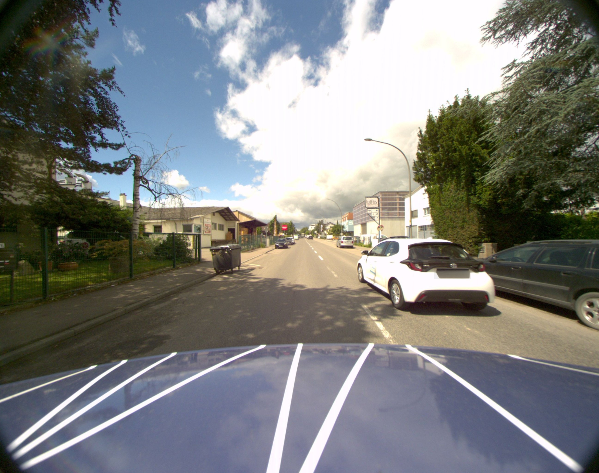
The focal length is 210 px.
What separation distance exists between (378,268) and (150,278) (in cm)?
853

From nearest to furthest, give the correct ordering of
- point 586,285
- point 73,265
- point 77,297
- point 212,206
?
point 586,285, point 77,297, point 73,265, point 212,206

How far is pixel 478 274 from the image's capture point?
3.11 m

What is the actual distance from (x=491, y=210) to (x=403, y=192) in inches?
1813

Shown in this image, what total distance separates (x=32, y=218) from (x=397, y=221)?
54.7m

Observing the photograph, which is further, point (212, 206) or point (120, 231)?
point (212, 206)

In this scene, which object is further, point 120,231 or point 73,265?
point 120,231

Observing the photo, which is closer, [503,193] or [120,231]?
[503,193]

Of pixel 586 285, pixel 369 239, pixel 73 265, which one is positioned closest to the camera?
pixel 586 285

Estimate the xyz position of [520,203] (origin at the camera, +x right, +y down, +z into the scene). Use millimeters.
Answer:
(9202, -1480, 8793)

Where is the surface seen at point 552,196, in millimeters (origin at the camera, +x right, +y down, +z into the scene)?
(9853, -1645, 8230)

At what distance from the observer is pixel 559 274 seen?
156 inches

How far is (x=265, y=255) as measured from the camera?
19670 mm

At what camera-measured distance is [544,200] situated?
830 centimetres

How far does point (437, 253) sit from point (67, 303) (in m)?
8.58

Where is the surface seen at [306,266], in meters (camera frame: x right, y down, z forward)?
(0.32, 1.54, 11.85)

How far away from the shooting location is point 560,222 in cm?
1100

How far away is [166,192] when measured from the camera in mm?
11188

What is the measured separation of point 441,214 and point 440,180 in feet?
6.25

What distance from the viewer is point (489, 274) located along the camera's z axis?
10.2 feet

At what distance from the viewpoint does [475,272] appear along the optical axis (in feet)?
10.9

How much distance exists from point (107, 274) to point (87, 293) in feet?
10.6

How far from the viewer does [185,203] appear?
1187 cm
